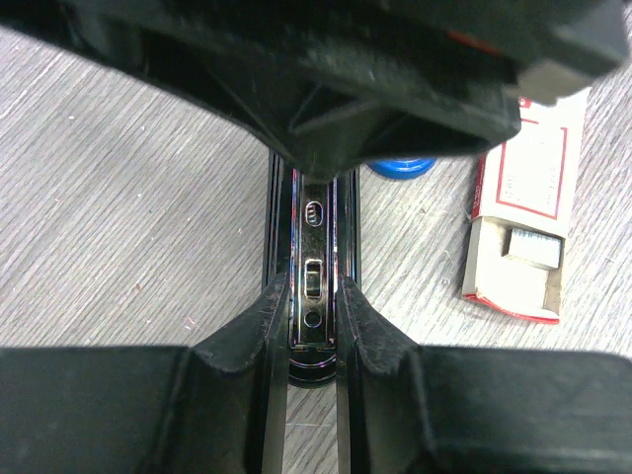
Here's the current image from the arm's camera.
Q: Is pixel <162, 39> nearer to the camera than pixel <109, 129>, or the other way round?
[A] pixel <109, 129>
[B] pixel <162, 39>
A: B
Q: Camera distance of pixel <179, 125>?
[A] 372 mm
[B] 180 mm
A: B
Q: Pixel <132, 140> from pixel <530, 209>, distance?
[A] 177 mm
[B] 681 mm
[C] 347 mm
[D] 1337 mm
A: A
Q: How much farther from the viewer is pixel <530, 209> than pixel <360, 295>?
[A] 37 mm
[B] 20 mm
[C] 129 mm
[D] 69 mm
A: A
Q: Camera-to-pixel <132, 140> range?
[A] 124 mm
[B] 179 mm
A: B
